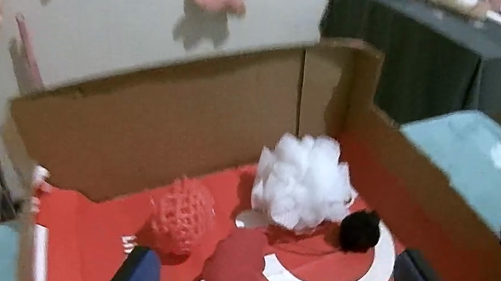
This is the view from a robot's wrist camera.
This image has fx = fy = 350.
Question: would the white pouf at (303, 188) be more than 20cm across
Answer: no

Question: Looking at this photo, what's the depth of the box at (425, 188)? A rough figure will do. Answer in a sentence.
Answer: The depth at the box at (425, 188) is 32cm.

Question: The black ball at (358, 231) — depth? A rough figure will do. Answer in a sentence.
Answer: The distance from the camera to the black ball at (358, 231) is 30cm.

